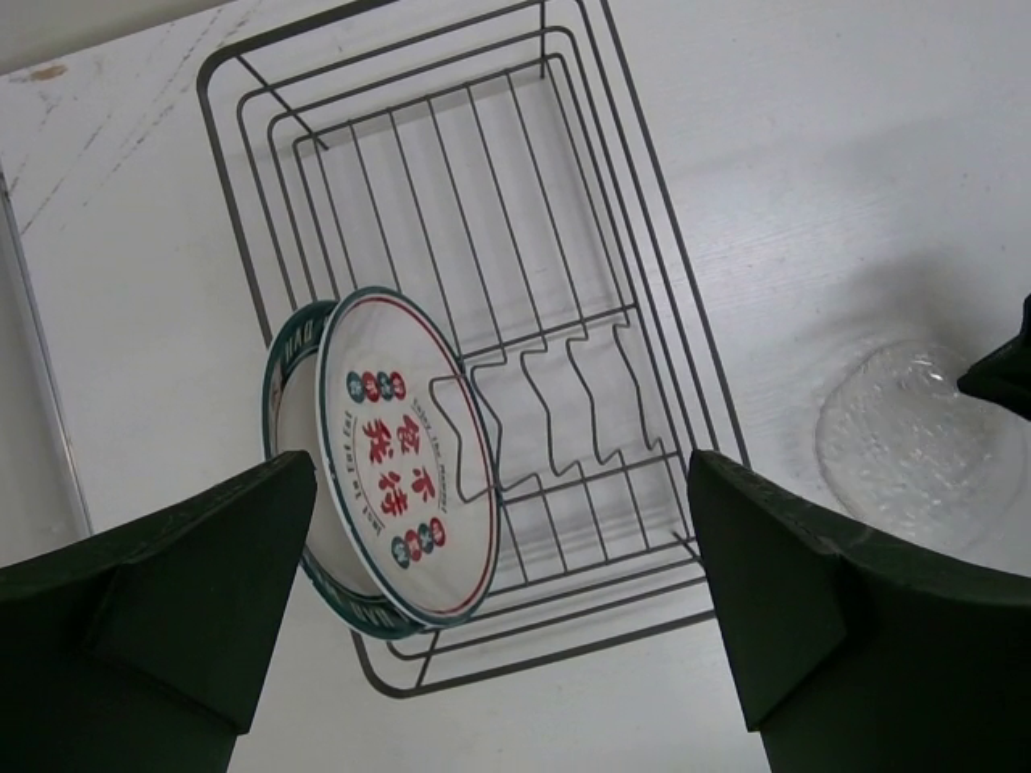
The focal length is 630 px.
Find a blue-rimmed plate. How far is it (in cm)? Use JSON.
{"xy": [403, 438], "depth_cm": 38.6}
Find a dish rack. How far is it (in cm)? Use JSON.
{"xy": [453, 153], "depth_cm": 47.6}
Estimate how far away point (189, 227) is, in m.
0.49
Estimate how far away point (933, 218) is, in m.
0.46
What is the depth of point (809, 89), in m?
0.46
